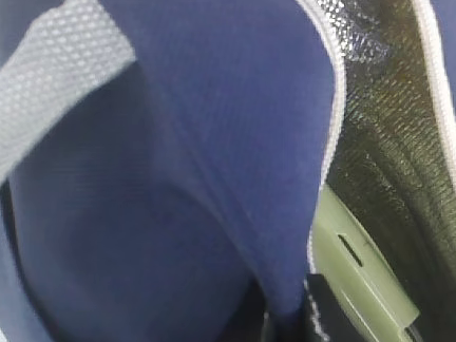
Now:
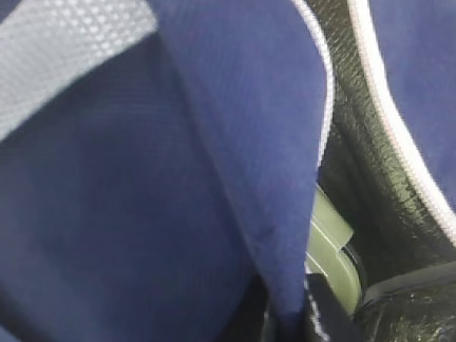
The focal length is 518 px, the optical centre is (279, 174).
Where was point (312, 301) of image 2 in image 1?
on the gripper
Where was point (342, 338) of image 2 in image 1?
on the gripper
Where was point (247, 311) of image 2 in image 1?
on the gripper
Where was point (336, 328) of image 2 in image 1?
on the gripper
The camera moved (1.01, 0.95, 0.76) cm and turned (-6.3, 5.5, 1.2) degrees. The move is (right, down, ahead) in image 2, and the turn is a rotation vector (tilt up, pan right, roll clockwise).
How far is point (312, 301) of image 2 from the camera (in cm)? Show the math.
In image 1: it moves with the camera, so can't triangulate
Depth by eye ≈ 10.2 cm
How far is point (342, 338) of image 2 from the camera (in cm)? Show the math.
In image 1: it moves with the camera, so can't triangulate
Depth by eye ≈ 9.4 cm
